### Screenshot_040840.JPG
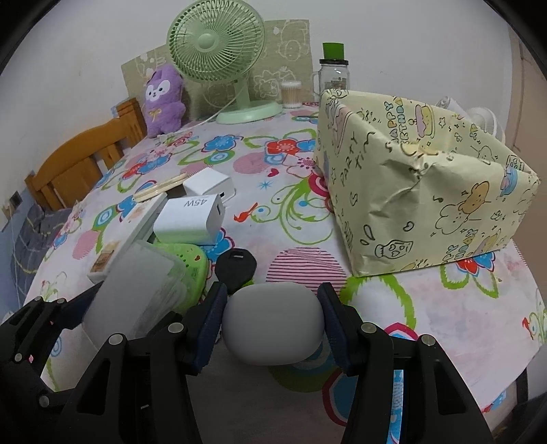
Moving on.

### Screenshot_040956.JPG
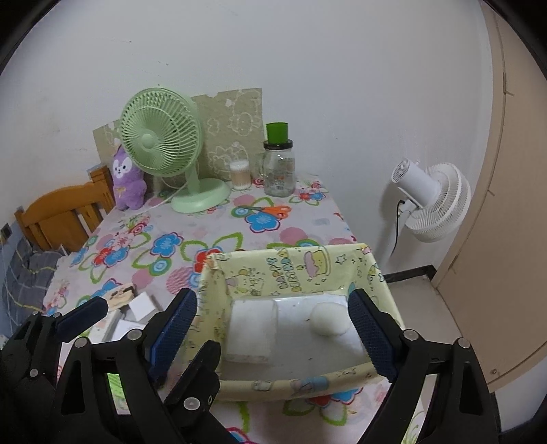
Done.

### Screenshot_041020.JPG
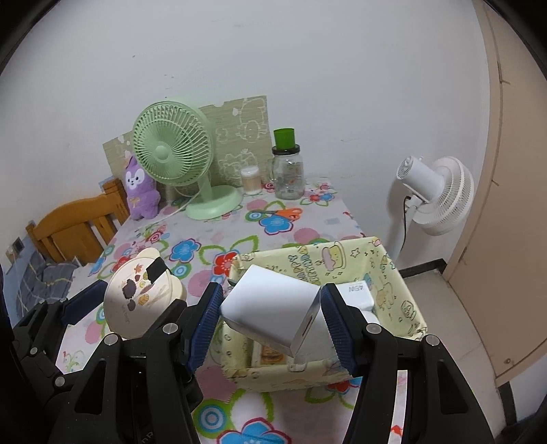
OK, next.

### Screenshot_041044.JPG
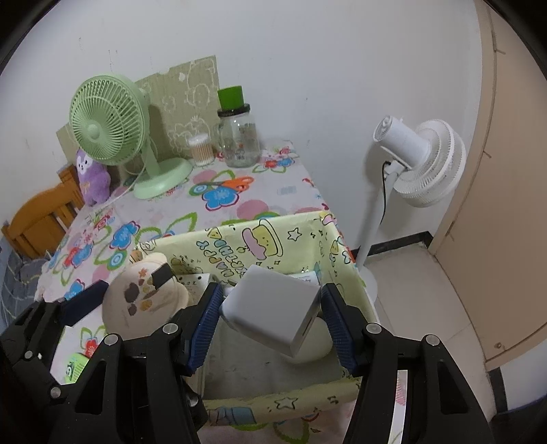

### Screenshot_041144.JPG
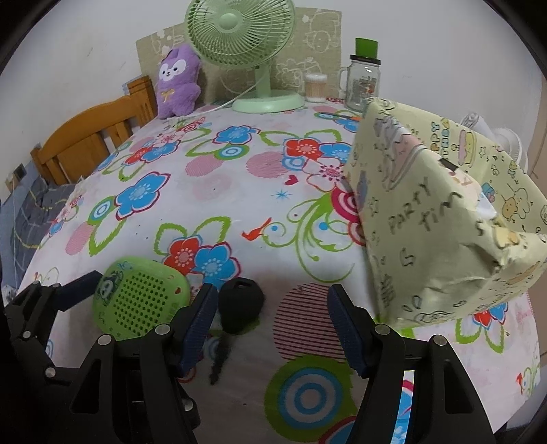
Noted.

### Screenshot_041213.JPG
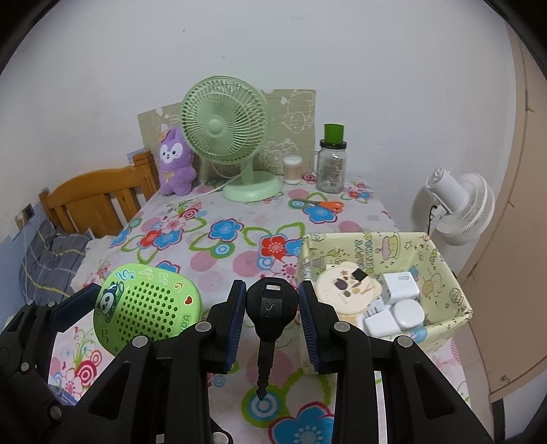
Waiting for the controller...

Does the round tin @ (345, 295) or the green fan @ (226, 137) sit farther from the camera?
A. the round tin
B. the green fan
B
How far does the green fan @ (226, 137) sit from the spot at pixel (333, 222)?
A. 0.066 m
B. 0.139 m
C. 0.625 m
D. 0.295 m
D
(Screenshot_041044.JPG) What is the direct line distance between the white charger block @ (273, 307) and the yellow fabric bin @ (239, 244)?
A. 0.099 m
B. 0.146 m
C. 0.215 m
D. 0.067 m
A
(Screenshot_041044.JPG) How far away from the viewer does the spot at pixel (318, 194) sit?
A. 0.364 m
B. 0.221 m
A
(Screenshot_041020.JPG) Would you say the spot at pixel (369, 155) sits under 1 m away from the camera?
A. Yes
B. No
A
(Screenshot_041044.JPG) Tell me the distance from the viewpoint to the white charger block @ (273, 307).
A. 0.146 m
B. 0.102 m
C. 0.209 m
B
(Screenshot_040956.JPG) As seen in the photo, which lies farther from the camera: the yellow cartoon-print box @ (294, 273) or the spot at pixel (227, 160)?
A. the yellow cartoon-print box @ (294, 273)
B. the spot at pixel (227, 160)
B
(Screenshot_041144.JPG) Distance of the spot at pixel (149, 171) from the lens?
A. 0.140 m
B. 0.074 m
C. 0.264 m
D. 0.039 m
C
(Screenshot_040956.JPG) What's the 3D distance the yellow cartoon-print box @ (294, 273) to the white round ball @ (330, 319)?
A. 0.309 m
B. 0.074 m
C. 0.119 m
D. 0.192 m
B
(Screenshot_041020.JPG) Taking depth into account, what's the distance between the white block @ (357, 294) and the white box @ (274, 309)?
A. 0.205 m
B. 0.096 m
A
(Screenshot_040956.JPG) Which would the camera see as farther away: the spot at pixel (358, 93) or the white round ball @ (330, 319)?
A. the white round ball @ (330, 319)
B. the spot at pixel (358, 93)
B
